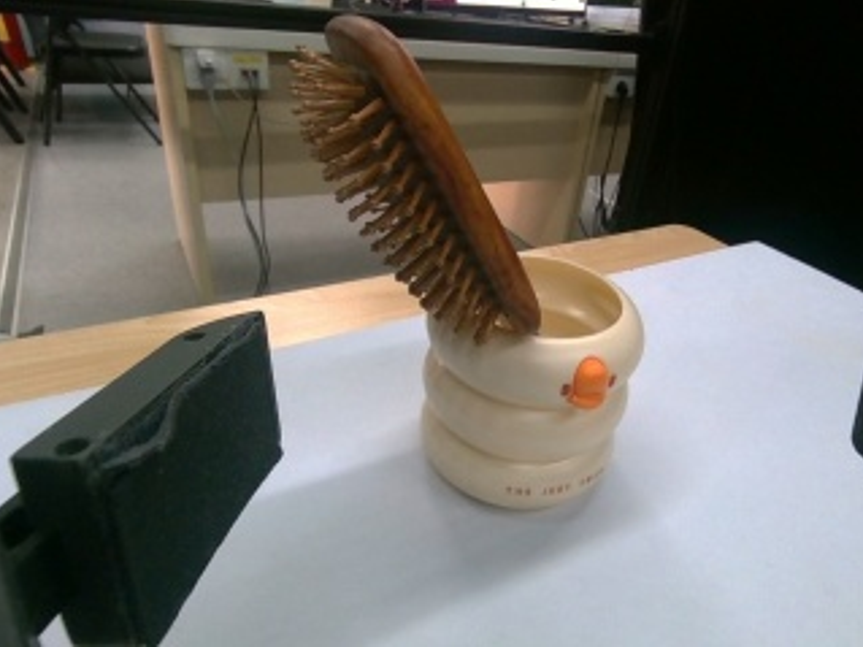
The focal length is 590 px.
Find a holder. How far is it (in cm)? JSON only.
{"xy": [534, 391], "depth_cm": 24.7}
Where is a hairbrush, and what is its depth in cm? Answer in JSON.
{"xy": [415, 166], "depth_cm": 18.8}
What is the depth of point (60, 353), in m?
0.376
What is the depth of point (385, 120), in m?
0.180
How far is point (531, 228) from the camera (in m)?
2.079
